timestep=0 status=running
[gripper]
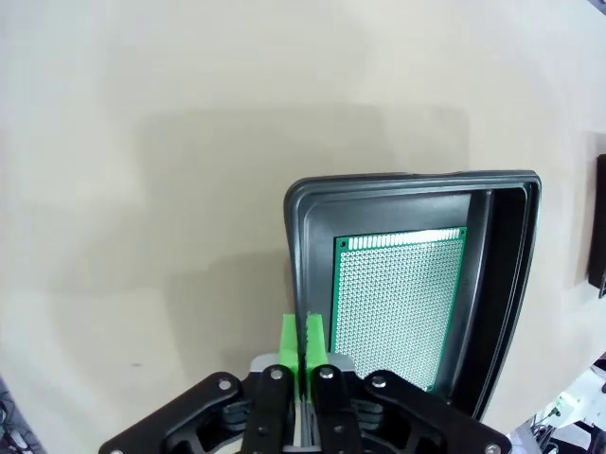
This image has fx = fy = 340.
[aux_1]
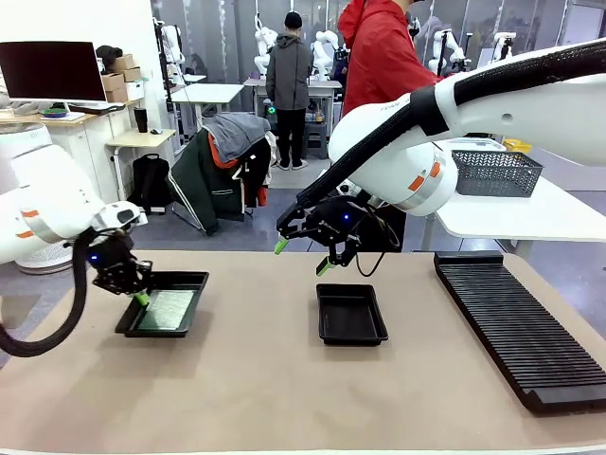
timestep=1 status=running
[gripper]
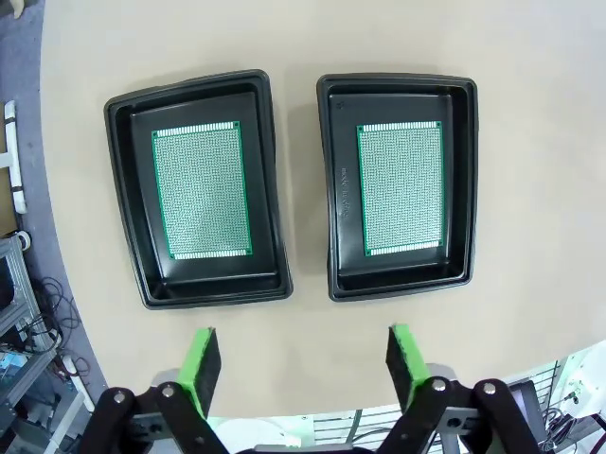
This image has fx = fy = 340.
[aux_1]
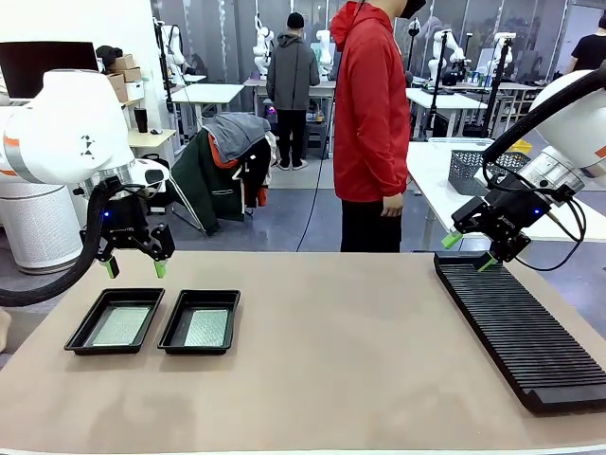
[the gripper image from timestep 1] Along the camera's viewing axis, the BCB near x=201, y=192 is 289 mm out.
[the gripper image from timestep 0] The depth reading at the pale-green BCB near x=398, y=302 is 163 mm.
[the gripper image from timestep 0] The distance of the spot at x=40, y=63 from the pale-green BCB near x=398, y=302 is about 231 mm.
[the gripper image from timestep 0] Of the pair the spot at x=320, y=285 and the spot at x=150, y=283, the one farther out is the spot at x=150, y=283.
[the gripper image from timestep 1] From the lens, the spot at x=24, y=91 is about 978 mm away.
